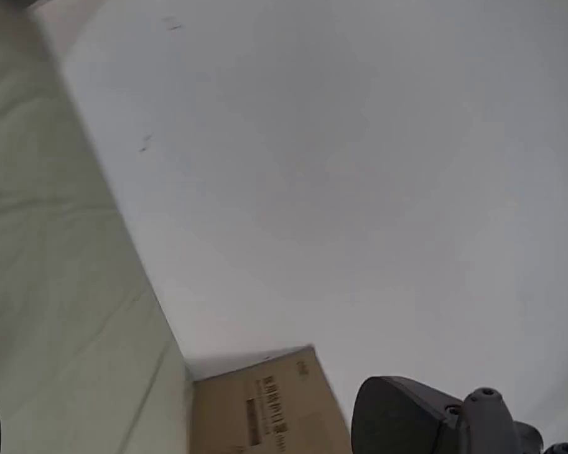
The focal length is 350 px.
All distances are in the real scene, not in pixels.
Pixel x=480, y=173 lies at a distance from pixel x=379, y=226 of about 0.498m.
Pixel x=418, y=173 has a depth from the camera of 1.241m.
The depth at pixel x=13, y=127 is 0.495m.
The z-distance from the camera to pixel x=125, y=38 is 0.907m.
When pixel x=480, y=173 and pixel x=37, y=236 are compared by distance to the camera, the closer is pixel x=37, y=236.
